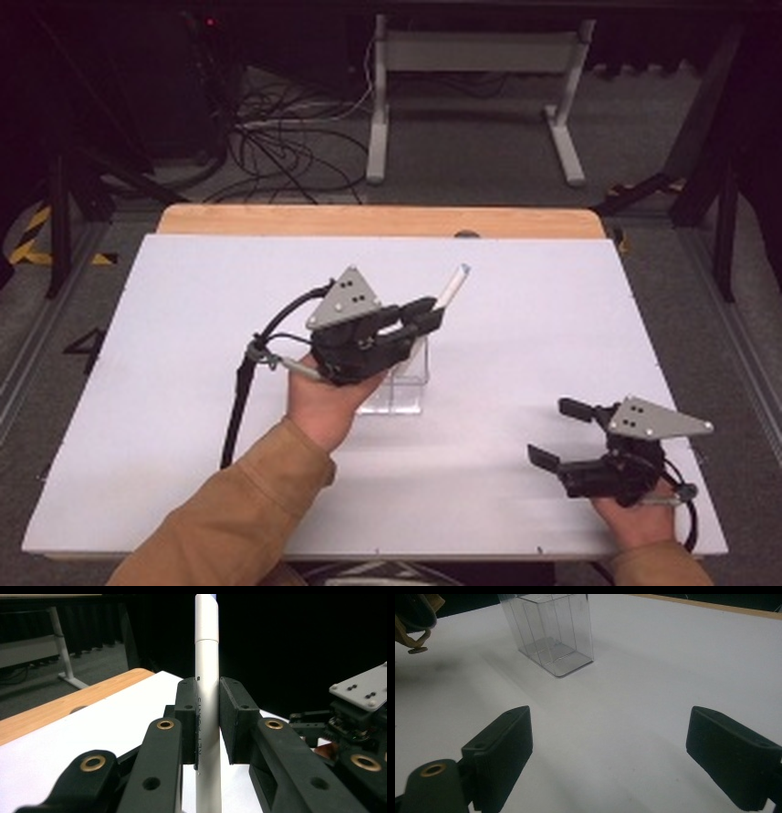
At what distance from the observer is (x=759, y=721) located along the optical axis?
166 millimetres

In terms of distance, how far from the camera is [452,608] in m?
0.57

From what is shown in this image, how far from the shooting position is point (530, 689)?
232 mm

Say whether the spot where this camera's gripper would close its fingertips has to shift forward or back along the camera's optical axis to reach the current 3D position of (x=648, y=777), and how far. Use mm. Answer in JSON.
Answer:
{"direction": "forward", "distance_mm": 26}

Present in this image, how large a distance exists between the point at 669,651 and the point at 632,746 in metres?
0.17

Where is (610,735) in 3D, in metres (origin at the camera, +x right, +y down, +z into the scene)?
(0.019, 0.028, 0.169)

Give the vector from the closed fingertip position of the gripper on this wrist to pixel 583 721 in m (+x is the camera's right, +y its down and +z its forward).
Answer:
(-0.013, 0.010, 0.073)

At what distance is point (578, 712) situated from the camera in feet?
0.64

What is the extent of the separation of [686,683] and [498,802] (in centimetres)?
20.9

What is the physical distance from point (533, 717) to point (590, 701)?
59 millimetres

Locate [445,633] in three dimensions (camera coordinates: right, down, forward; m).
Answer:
(-0.300, -0.147, 0.414)

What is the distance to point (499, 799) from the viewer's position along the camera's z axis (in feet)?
0.21

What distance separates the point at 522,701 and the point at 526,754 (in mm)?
138

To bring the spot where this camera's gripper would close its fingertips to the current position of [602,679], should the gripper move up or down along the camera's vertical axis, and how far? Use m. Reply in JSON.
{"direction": "up", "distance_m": 0.035}

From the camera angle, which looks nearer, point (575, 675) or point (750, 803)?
point (750, 803)

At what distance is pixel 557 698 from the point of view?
0.702 ft

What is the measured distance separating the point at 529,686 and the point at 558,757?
111mm

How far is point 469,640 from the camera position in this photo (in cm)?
36.9

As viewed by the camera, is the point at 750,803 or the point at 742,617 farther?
the point at 742,617

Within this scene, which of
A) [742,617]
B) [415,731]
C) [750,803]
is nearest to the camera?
[750,803]

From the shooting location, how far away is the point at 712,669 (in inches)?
9.03

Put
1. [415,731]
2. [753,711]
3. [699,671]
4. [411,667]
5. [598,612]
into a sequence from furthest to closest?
1. [598,612]
2. [411,667]
3. [699,671]
4. [415,731]
5. [753,711]

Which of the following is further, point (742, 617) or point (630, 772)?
point (742, 617)

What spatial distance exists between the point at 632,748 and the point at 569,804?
2.48 inches

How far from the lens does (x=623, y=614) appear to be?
40.5 cm

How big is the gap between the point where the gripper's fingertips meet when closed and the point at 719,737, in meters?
0.06

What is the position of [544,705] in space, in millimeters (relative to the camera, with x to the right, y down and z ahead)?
(-45, 3, 207)
